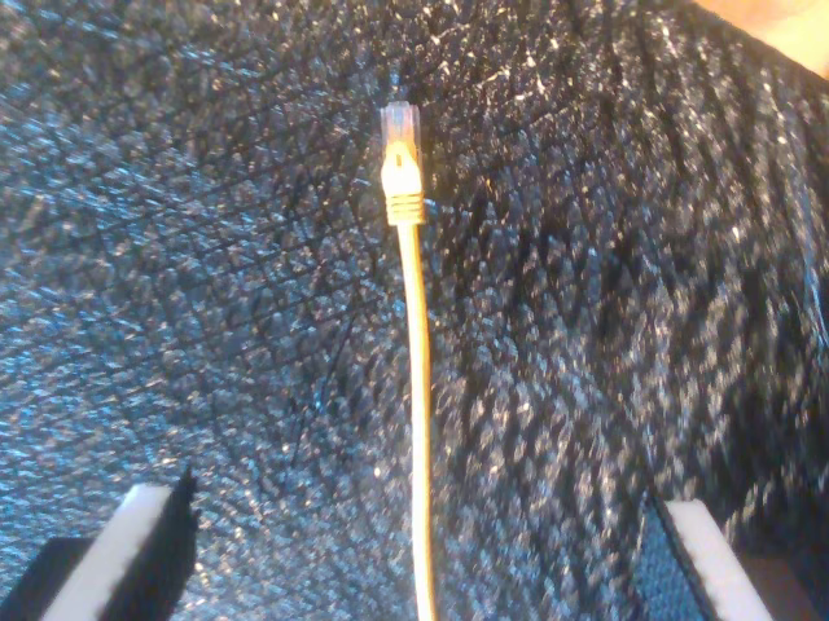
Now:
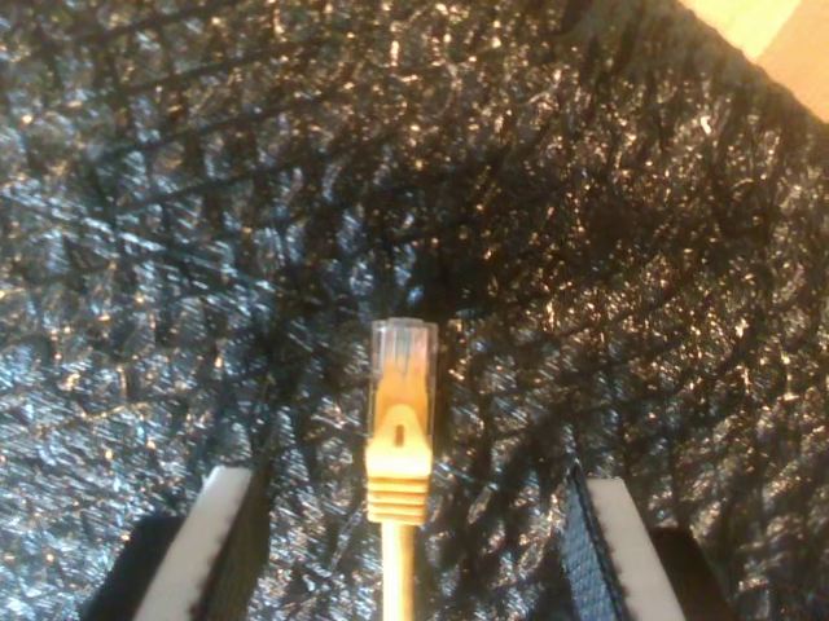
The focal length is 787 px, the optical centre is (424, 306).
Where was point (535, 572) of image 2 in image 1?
[504, 275]
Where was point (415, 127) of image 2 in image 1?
out of view
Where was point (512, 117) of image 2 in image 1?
out of view
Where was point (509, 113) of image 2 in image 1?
out of view
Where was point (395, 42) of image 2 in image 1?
out of view
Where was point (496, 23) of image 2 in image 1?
out of view
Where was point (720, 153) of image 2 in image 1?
out of view
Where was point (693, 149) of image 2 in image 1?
out of view
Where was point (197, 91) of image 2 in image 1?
out of view
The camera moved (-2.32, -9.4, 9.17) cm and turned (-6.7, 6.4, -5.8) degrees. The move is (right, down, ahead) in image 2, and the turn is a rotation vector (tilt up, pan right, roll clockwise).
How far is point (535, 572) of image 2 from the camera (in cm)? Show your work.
Match in image 1: (504, 275)
Lens distortion: small
Without the rotation = (504, 275) rotated by (6.7, -6.4, 5.8) degrees = (424, 186)
Parallax in y = 186 − 572 = -386 px
Pixels from centre = 186 − 306 = -120 px
Depth = (focal length × move down − pixels from centre × move ahead) ÷ parallax = (787 × (-9.4) − (-120) × 9.17) ÷ (-386) = (-7397.8 − (-1100.4)) ÷ (-386) = -6297.4 ÷ (-386) = 16.3 cm
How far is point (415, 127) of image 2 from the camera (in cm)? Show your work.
Match in image 1: out of view, so can't triangulate
Depth by eye ≈ 13.2 cm
